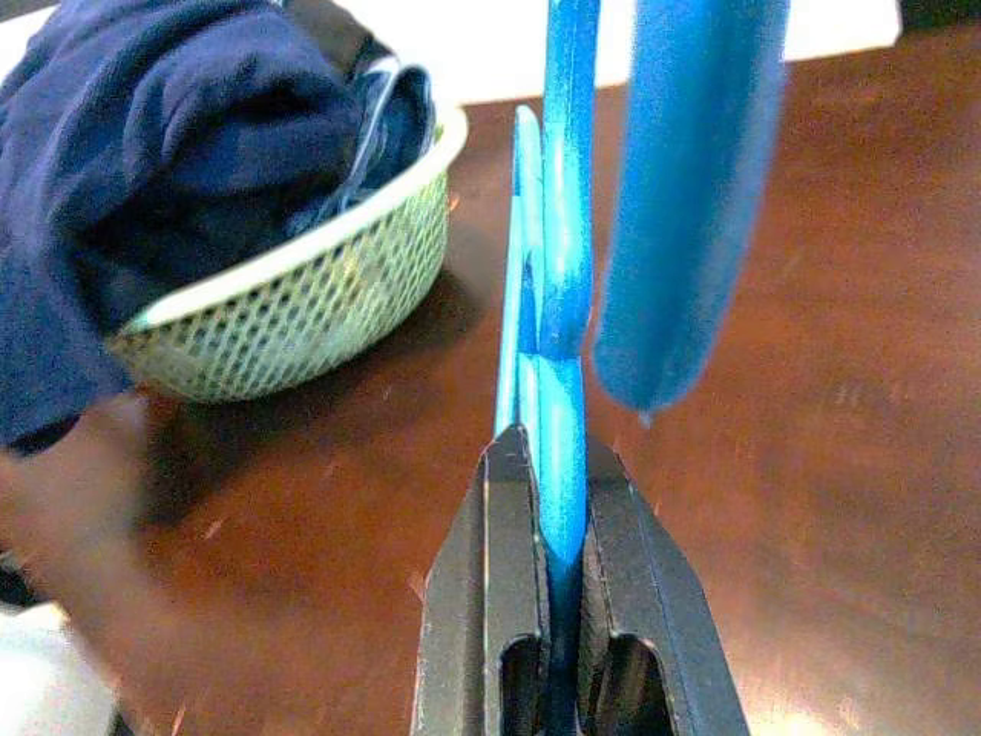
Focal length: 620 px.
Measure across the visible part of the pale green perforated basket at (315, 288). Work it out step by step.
Actual size ≈ 18.2 cm
Edges: (163, 389), (446, 202)
Size in the image = √((446 − 163)² + (389 − 202)²) = 339 px
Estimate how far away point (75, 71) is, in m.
0.250
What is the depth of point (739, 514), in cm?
20.4
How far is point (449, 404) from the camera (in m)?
0.299
